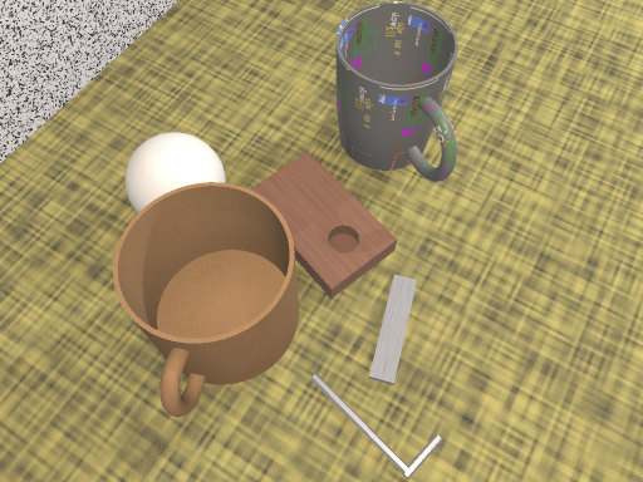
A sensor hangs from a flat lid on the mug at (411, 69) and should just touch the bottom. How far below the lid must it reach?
0.091 m
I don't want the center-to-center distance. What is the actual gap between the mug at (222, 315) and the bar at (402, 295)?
0.053 m
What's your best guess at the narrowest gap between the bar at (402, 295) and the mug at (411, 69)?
0.069 m
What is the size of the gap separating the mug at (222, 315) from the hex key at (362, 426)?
0.024 m
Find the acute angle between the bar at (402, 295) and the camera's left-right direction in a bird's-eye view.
74°
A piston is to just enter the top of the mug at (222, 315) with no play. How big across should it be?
0.092 m
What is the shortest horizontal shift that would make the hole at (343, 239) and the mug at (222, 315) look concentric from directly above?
0.091 m
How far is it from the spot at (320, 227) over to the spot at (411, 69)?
0.145 m
